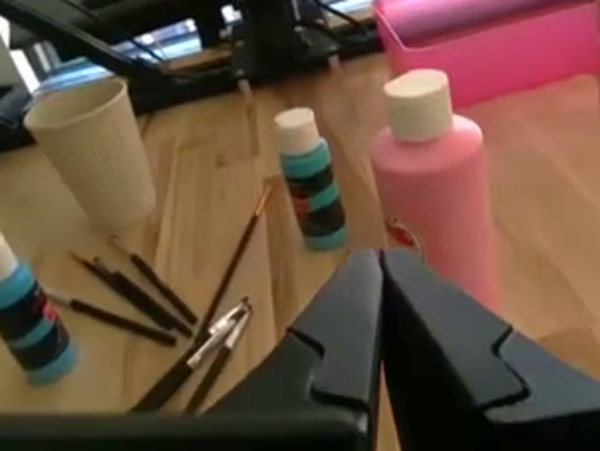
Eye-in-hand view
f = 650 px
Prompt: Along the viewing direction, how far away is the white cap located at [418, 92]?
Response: 265 mm.

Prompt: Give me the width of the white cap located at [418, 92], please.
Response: 25 mm.

